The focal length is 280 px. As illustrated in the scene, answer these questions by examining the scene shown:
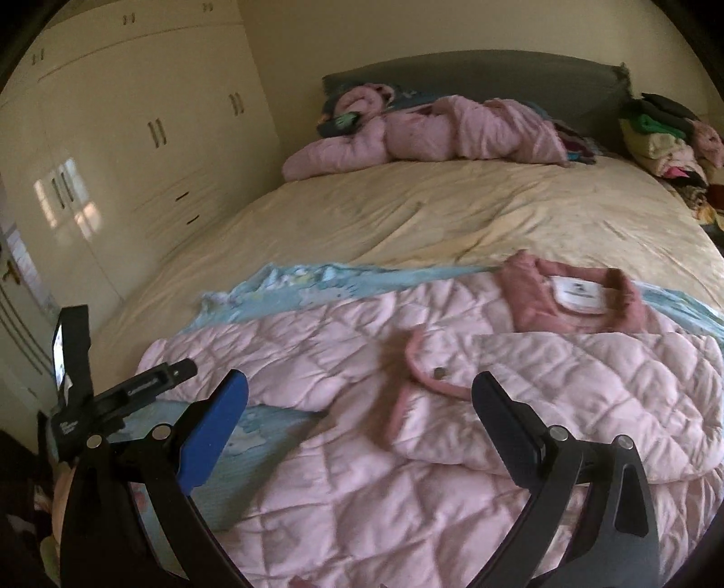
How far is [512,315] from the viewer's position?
1.012 ft

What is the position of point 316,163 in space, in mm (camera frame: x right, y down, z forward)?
(-211, -633, 1214)

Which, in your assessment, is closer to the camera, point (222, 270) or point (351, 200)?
point (222, 270)

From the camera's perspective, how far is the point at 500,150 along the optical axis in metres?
0.900

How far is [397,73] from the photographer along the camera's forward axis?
1370 millimetres

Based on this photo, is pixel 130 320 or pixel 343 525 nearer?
pixel 343 525

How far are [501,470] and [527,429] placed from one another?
6.32 inches

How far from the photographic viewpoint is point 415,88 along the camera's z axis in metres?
1.354

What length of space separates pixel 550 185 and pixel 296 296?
0.825 meters

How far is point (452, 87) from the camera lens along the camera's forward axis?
126.2 centimetres

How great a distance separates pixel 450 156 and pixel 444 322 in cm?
98.3

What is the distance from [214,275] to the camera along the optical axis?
69.0 cm

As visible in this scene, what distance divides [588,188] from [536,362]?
2.664ft

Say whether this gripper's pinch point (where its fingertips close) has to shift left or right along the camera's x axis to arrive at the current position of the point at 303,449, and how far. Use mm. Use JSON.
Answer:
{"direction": "left", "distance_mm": 57}

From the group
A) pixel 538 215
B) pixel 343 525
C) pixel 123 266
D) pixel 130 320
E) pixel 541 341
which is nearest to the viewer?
pixel 343 525

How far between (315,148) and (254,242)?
2.256 feet

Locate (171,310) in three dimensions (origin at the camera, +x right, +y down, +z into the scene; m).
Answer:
(-0.488, 0.035, 0.602)

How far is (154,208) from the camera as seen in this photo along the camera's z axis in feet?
4.791

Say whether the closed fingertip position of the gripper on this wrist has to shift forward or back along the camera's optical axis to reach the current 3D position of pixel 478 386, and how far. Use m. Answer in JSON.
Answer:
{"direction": "back", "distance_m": 0.027}

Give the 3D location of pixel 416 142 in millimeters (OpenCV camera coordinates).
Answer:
(240, -657, 1048)

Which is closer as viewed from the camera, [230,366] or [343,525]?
[343,525]

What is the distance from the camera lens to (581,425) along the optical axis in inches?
6.47

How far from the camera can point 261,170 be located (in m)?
2.244

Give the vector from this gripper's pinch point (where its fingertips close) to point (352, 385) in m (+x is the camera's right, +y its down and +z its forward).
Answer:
(-0.009, 0.061, 0.164)

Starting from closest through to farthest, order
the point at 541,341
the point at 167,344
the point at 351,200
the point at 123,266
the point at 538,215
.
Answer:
the point at 541,341
the point at 167,344
the point at 538,215
the point at 351,200
the point at 123,266

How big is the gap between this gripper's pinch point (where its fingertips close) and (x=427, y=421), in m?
0.140

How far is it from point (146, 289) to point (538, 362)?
3.545ft
